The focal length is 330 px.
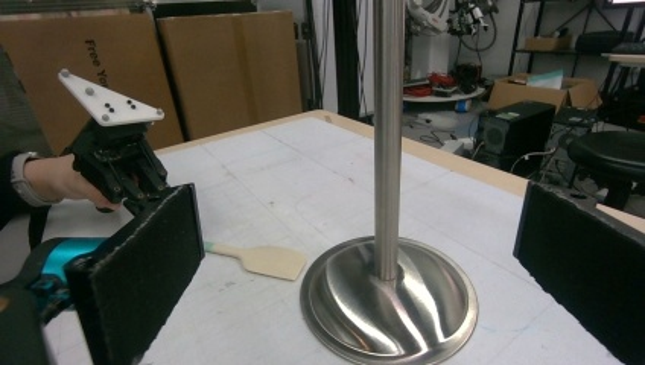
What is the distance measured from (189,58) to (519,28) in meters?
3.219

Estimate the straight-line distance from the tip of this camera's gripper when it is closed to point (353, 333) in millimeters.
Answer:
168

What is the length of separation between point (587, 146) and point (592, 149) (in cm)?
2.2

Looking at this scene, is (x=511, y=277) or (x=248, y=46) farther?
(x=248, y=46)

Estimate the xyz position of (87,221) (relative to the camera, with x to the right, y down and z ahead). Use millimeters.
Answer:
(-309, 52, 433)

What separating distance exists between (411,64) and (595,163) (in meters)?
2.870

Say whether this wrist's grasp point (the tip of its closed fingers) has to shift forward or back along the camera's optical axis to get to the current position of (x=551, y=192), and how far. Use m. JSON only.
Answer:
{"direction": "back", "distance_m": 0.030}

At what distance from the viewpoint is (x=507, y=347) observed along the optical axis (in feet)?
0.745

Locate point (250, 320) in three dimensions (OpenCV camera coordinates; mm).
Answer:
(-58, 112, 266)

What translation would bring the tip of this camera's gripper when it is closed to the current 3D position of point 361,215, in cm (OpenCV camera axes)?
(3.8, 3.3, 28.1)

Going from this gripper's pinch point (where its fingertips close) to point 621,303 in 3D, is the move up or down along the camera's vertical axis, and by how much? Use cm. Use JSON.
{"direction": "down", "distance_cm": 1.8}

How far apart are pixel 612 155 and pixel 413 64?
9.462 feet

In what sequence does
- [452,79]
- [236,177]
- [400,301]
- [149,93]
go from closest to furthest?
1. [400,301]
2. [236,177]
3. [149,93]
4. [452,79]

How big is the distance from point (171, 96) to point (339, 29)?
1009mm

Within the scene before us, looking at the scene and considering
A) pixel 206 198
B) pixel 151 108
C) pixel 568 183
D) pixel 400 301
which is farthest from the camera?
pixel 568 183

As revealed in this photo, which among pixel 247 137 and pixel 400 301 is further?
pixel 247 137

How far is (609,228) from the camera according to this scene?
0.068 metres

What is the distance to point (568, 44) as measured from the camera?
3.190 m

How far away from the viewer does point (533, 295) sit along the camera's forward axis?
26.5 cm

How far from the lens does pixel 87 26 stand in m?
1.556

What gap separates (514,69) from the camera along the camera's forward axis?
3.553m

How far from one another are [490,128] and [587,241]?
1.850 metres

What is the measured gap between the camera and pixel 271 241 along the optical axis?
1.187 feet

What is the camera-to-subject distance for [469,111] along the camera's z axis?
310.0 centimetres

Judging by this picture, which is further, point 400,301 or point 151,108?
point 151,108

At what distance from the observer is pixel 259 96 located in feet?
6.730

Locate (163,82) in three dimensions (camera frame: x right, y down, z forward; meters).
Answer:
(-0.863, -0.540, 1.792)
